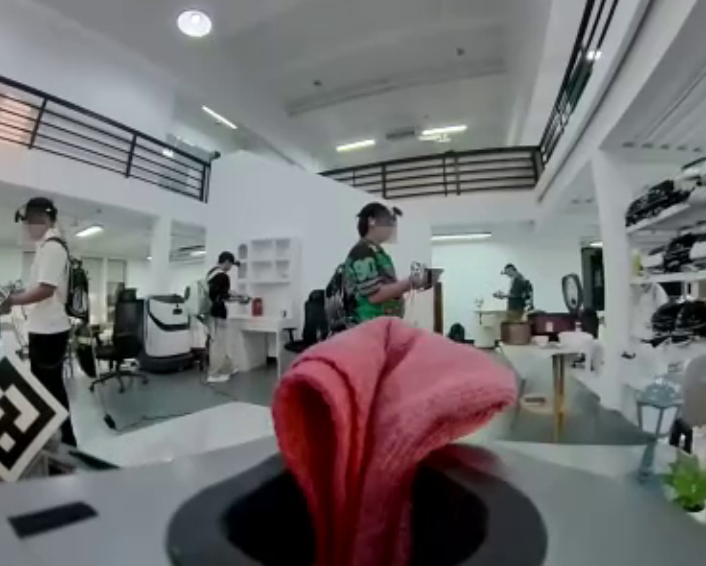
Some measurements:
Question: How much deeper does point (426, 144) sit in the image than point (119, 405)?
Answer: 5.19 m.

Question: Could you estimate how far point (586, 52) is from the camera?
Answer: 2.05 m.

Question: How far does point (511, 71) lie from the point of view of this shot?
Answer: 4.78 m.

Question: How far is point (152, 417) from me, looking through this camera?
Answer: 2.18 m.

Question: distance between point (426, 144) and point (586, 52)?
Answer: 5.64 m.

Question: Tell me the distance from the camera to point (248, 392).
Answer: 3.02 m.

Question: From this vantage point, how far off is point (271, 169)?
Answer: 4.32 m.

Question: Distance, point (152, 417) to point (248, 392)?
Answer: 1.05 m.

